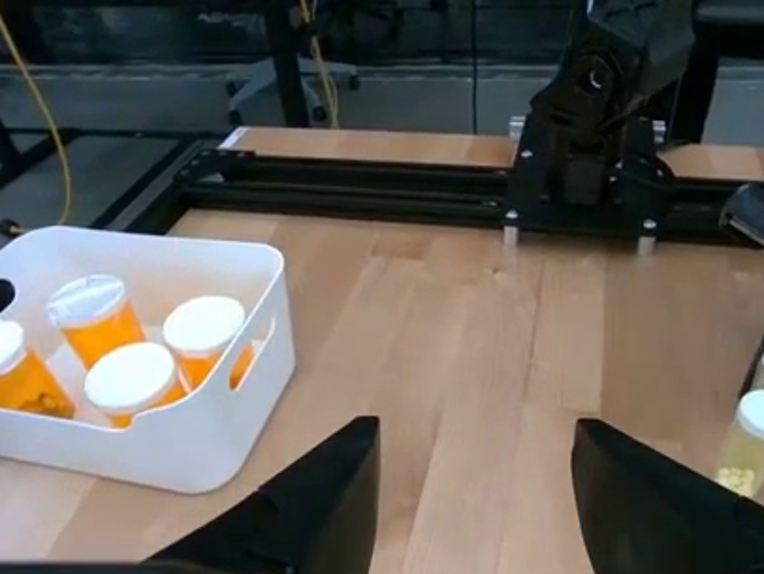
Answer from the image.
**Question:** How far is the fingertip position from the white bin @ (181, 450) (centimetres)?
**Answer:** around 24.5 centimeters

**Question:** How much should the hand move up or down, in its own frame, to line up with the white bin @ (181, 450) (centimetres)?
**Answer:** 10.2 centimeters down

